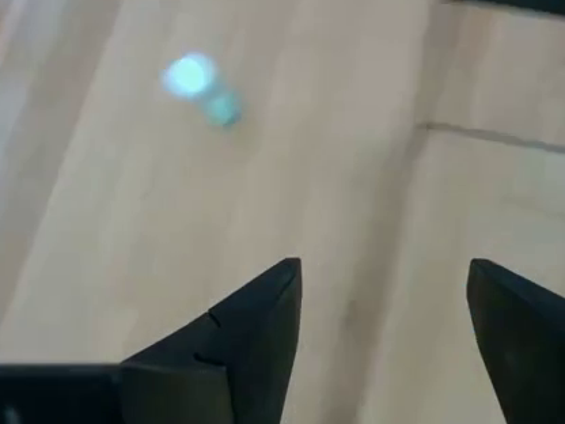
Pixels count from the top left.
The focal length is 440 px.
How far left/right must the TCP travel to sit in line with the small bottle near x=193, y=82, in inches? Round it.
4 in left
What's the z-distance of the small bottle near x=193, y=82 from the camera, in inches? Round it.
10 in
As the gripper's camera sees it, which way, up or down, to aim at the small bottle near x=193, y=82?
up
